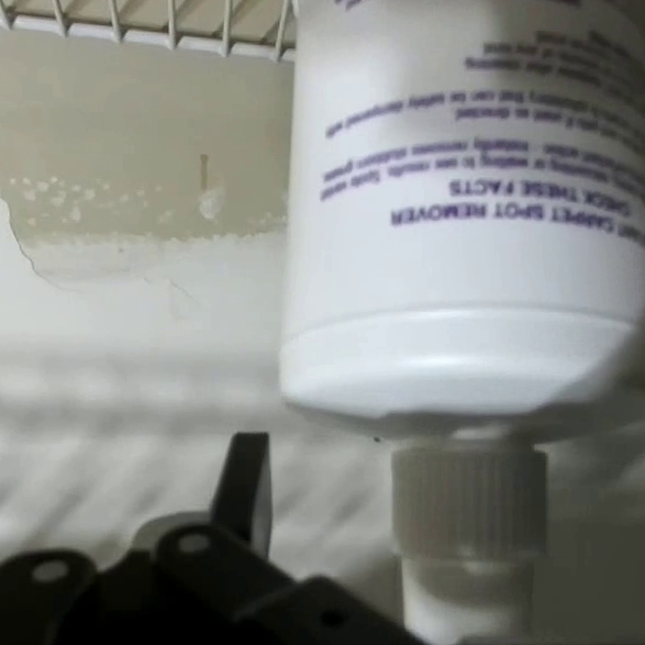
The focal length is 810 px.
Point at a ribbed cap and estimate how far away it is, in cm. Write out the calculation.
Pixel: (468, 486)
Edge pixels: (392, 501), (546, 501)
Size in the image = 546 - 392 = 154 px
Physical size ≈ 3.0 cm
Distance from the camera = focal length * physical size / size in the image = 810 * 3.0 / 154 = 15.8 cm
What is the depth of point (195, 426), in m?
0.39
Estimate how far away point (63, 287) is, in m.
0.39
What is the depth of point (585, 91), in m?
0.15
